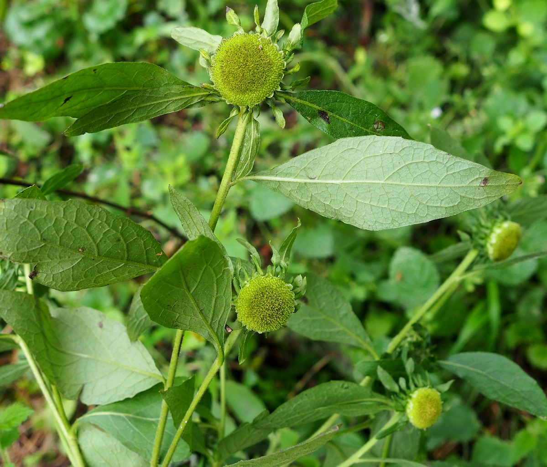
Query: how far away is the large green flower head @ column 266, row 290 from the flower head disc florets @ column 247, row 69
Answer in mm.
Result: 63mm
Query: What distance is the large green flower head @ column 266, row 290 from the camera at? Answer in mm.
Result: 211mm
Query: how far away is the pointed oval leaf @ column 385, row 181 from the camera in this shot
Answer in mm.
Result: 211mm
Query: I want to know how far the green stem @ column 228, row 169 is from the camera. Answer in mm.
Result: 220mm
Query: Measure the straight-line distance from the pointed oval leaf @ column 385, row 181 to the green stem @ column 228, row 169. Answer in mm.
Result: 46mm
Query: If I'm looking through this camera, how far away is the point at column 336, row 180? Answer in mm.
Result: 217mm
